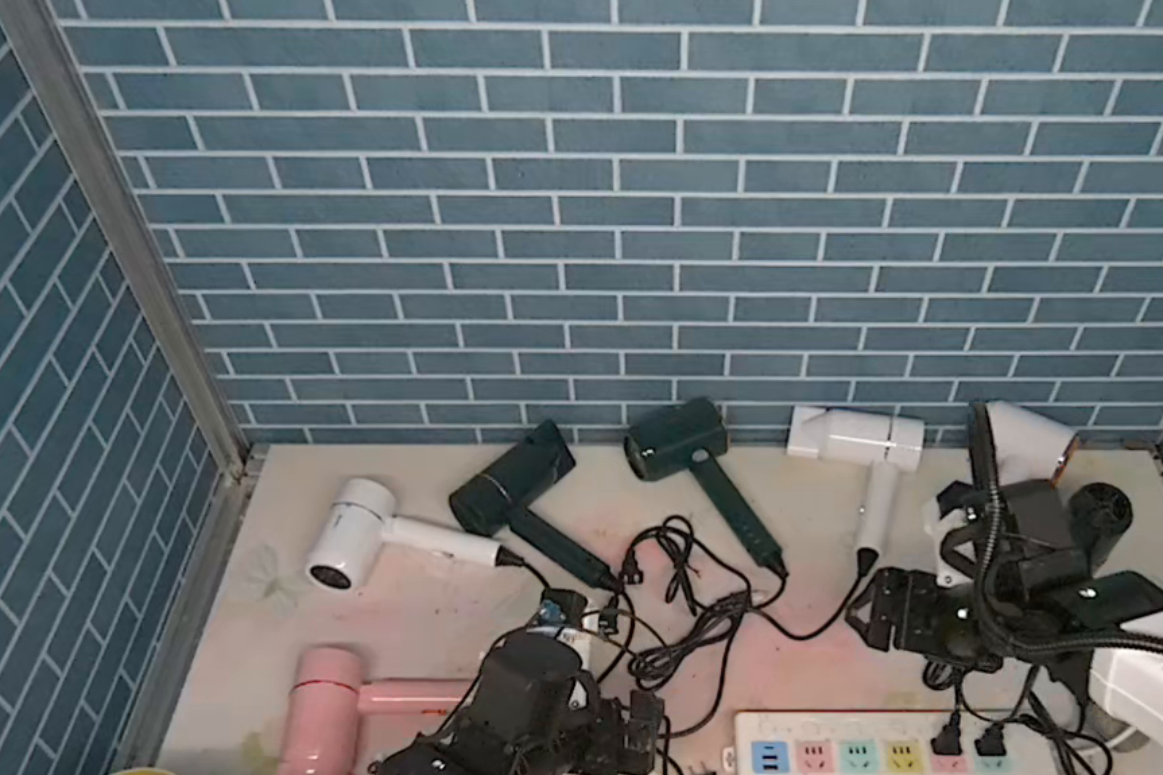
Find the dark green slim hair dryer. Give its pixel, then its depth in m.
(496, 502), 1.118 m
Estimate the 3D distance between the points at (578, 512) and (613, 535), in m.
0.056
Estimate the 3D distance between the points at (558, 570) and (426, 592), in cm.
14.8
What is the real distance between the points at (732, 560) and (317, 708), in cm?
46.4
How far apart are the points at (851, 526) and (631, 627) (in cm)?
28.5
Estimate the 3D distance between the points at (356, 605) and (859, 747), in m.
0.558
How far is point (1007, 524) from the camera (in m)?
0.676
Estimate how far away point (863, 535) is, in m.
1.128
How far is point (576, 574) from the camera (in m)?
1.096
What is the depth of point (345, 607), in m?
1.083
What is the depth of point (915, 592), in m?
0.779
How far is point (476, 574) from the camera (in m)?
1.114
